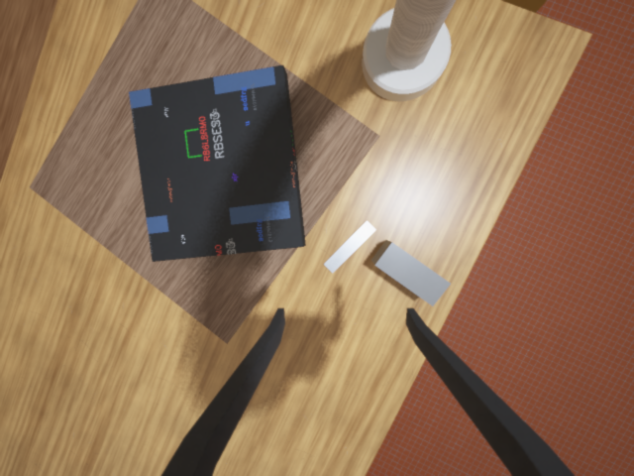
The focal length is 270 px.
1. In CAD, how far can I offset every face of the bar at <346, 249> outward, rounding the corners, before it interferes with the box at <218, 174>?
3 cm.
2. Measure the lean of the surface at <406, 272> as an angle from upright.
90 deg.
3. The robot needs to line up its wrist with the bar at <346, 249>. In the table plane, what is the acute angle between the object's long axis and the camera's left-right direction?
46 deg.
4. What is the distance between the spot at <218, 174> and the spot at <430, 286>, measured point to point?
26 cm.
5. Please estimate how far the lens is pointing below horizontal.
83 deg.
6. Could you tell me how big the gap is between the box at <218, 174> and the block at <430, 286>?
8 cm.
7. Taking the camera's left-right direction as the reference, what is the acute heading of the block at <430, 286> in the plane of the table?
35 deg.
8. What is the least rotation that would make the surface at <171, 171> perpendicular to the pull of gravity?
0 deg.
